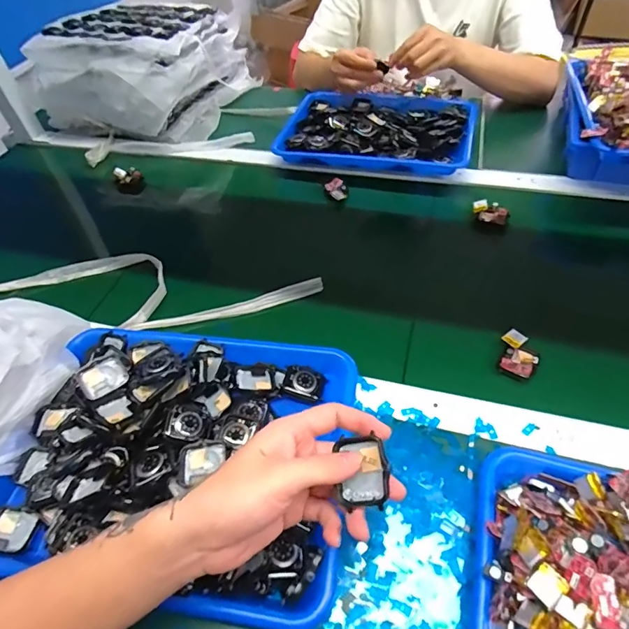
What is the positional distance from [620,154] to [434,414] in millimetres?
430

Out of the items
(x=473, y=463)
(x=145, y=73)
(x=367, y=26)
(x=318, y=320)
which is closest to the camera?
(x=473, y=463)

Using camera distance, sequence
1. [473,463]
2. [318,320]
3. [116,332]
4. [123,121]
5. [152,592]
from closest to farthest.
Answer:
[152,592] → [473,463] → [116,332] → [318,320] → [123,121]

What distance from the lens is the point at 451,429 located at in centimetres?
42.3

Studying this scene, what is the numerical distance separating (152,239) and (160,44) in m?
0.562

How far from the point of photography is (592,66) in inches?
26.48

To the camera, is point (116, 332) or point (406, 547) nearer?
point (406, 547)

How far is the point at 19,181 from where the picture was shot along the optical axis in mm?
906

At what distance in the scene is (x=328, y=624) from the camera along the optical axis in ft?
1.090

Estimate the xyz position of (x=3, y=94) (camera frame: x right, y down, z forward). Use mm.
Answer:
(-569, -404, 778)

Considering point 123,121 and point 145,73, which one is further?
point 123,121

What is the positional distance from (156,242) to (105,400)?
0.885m

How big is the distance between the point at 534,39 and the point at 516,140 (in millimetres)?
177

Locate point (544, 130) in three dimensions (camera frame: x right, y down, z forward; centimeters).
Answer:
(43.9, -35.1, 81.1)

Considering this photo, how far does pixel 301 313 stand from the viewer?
558 millimetres

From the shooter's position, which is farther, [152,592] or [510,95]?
[510,95]

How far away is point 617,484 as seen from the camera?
1.058 feet

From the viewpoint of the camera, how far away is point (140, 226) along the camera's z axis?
114.3cm

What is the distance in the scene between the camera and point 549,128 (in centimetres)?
80.3

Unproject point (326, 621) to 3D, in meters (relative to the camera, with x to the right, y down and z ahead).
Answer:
(0.009, 0.241, 0.333)

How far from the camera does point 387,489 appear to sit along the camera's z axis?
0.894 feet

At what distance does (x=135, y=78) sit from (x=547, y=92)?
2.447 feet

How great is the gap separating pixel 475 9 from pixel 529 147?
282mm
